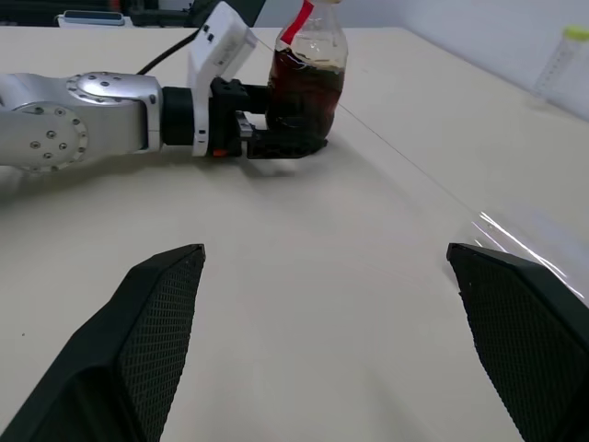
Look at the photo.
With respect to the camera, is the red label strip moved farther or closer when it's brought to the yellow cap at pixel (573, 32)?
farther

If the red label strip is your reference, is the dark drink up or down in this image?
down

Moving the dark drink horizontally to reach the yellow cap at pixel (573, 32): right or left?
right

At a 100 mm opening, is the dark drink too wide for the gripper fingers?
No

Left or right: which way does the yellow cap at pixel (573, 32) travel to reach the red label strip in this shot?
left

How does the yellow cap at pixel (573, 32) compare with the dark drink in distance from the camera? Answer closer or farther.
farther

